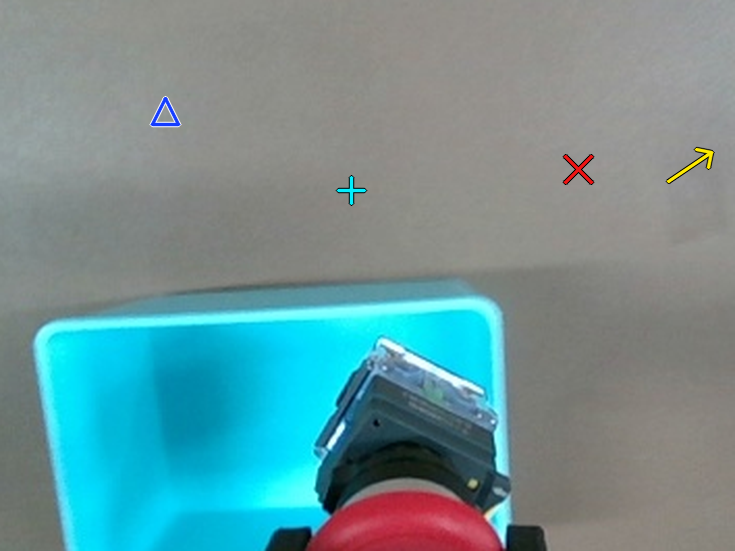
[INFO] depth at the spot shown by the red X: 11.9 inches.
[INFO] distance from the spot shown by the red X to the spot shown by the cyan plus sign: 3.4 inches.
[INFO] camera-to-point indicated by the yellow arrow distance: 11.7 inches.
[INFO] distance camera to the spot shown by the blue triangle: 12.3 inches.
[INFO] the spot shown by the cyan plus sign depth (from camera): 12.3 inches.
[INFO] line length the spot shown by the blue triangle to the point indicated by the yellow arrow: 8.2 inches.
